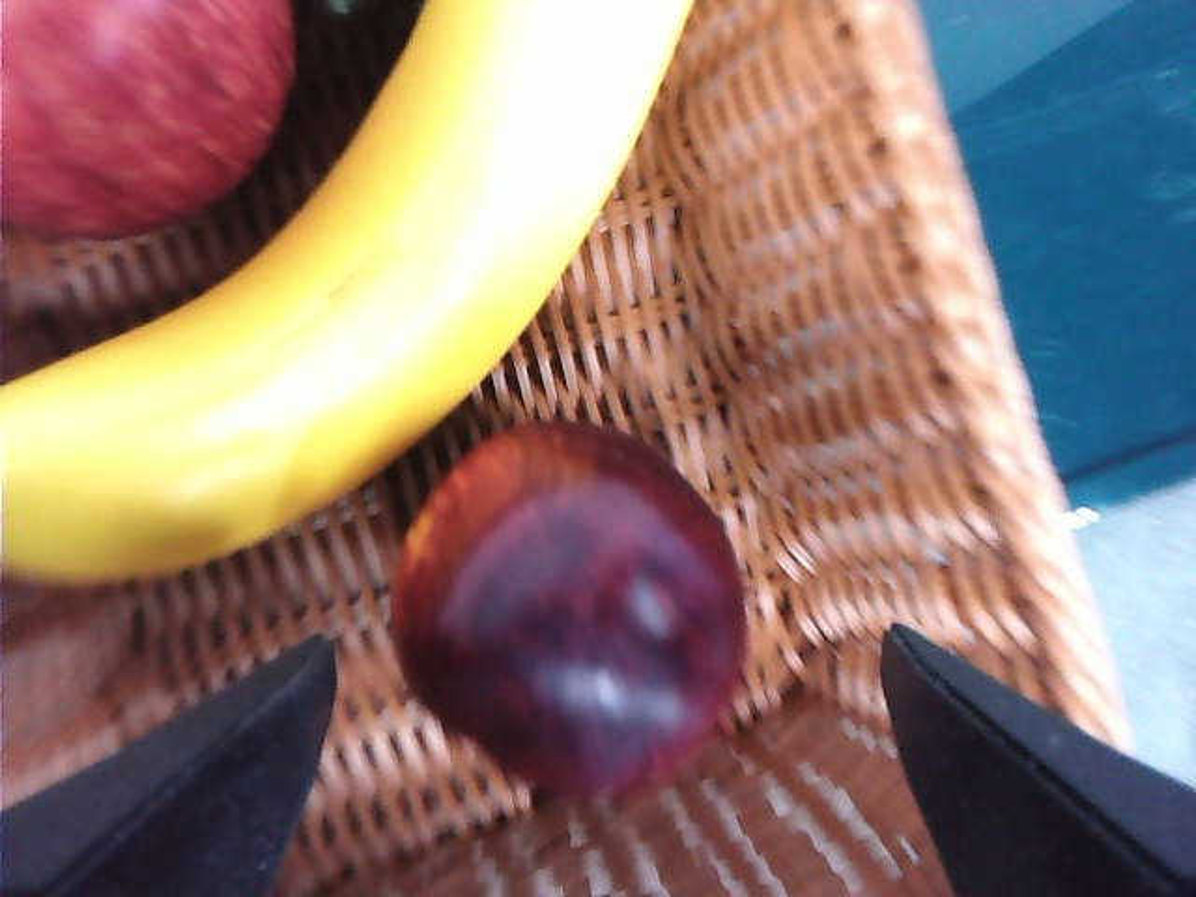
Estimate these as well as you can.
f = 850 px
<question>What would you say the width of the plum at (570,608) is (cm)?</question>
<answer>5.6 centimetres</answer>
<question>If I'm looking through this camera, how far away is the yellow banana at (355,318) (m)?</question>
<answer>0.136 metres</answer>
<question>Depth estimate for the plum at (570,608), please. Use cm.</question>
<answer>12.2 centimetres</answer>
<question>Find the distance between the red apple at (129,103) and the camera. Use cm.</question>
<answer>11.6 centimetres</answer>
